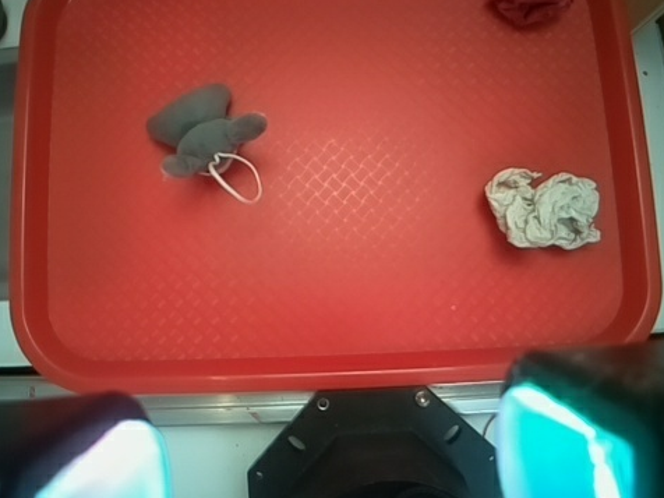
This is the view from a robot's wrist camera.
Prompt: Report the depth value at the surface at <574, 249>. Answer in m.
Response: Close to 0.287m.

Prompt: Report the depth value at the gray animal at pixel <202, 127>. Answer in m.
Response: Close to 0.247m.

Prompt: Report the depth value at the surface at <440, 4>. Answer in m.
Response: Close to 0.301m.

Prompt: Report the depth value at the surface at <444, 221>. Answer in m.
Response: Close to 0.287m.

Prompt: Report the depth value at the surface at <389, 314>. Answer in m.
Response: Close to 0.282m.

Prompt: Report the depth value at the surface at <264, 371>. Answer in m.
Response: Close to 0.269m.

